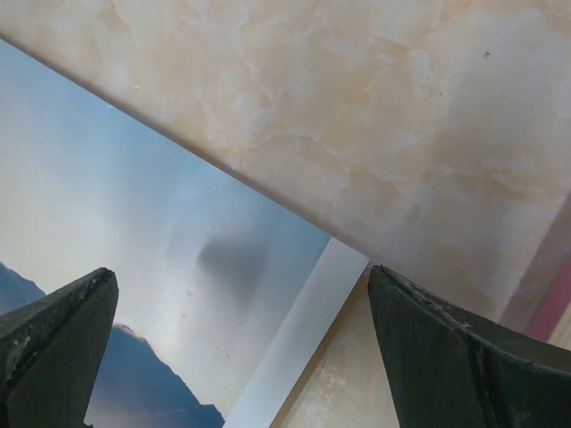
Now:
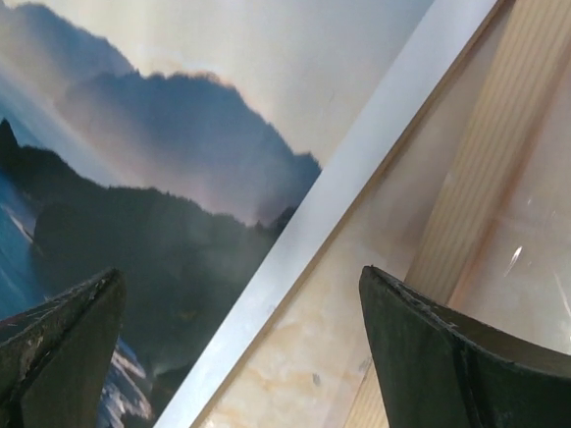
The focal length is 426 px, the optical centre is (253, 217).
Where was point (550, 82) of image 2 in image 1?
out of view
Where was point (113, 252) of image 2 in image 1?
out of view
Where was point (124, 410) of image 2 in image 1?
out of view
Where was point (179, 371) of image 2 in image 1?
out of view
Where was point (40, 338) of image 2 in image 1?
on the gripper
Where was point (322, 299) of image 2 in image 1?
out of view
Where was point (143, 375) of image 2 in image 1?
out of view
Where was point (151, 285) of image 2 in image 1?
out of view
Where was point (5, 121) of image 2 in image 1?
out of view
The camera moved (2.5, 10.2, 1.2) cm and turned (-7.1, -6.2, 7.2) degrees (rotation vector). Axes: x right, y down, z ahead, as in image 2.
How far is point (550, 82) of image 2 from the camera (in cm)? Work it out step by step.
Same point in image 1: out of view, so can't triangulate
Estimated depth ≈ 12.2 cm
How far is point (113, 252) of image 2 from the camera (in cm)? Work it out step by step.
Same point in image 1: out of view, so can't triangulate
Estimated depth ≈ 22.4 cm
